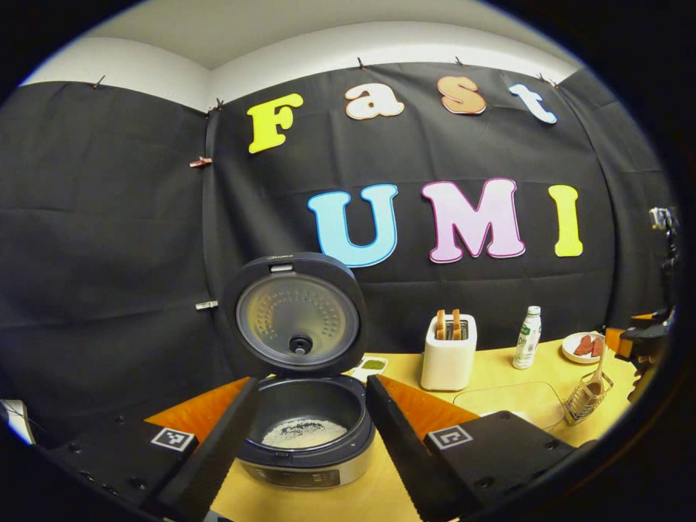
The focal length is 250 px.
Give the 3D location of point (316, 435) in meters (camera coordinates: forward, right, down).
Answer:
(0.344, -0.042, 0.363)

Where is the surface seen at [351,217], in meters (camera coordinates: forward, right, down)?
(0.876, 0.016, -0.176)

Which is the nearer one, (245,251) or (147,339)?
(147,339)

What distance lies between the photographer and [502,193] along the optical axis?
71.4 centimetres

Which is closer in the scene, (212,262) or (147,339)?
(147,339)

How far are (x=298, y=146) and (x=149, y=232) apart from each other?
70.3cm

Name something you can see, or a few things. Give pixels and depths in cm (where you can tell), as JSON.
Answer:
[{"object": "rice cooker", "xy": [305, 447], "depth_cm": 22.4}, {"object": "holder", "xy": [587, 393]}]

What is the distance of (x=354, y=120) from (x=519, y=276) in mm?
889

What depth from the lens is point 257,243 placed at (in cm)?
94.9

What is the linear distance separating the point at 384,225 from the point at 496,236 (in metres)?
0.405

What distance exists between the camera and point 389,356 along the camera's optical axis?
77.7cm

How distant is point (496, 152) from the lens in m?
0.698

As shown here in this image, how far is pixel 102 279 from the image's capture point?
1.610 feet

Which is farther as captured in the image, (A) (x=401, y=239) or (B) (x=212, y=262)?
(B) (x=212, y=262)

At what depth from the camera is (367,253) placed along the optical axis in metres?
0.871

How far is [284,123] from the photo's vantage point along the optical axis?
2.908 ft

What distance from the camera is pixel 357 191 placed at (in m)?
0.862

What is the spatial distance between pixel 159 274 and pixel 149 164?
1.697 feet
